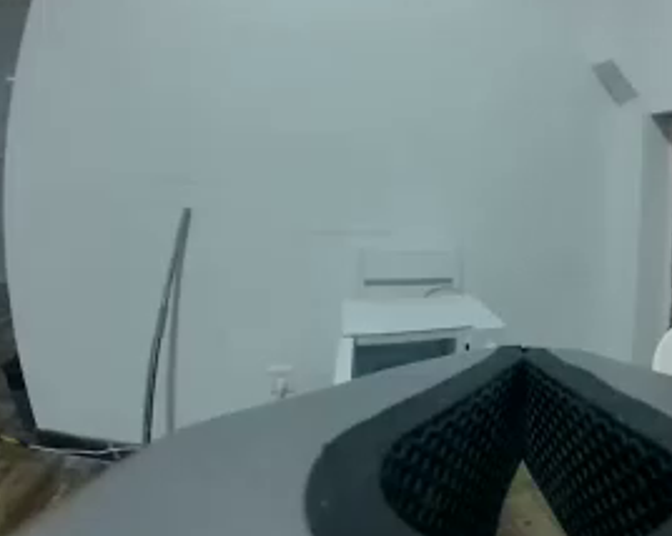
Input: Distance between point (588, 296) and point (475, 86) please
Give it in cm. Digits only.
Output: 103.1
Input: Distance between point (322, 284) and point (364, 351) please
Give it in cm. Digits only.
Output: 28.3
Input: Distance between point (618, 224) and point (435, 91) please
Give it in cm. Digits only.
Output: 98.5
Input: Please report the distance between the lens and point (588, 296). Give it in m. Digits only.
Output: 1.403
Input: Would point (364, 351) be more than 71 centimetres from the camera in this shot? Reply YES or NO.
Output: YES
